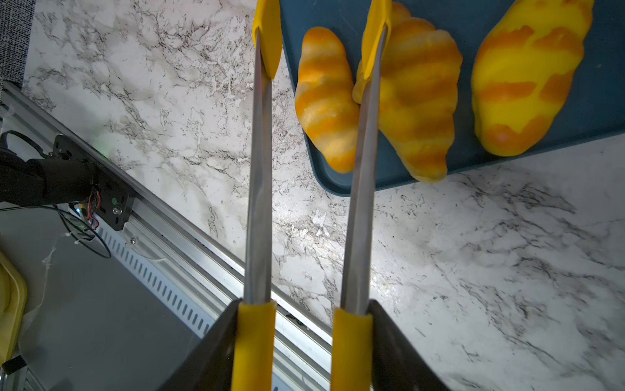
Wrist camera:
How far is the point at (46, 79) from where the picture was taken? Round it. It's about 40 cm away.
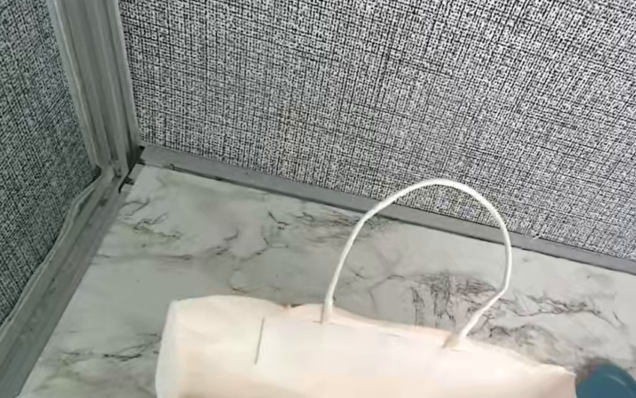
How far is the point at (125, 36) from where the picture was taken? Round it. It's about 56 cm away.
